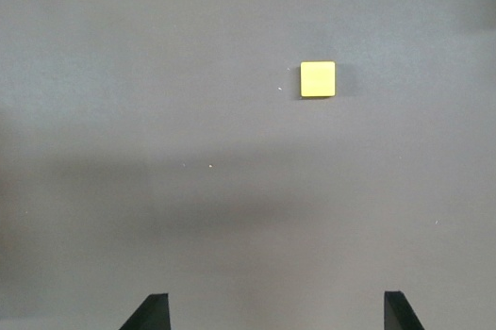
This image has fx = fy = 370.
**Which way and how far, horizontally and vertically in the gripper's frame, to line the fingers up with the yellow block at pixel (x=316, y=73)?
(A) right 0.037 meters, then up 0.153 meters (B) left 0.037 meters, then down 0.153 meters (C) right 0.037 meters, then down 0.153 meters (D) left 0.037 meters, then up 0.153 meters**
A

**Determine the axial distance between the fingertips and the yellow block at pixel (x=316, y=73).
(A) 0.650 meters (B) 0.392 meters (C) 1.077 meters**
B

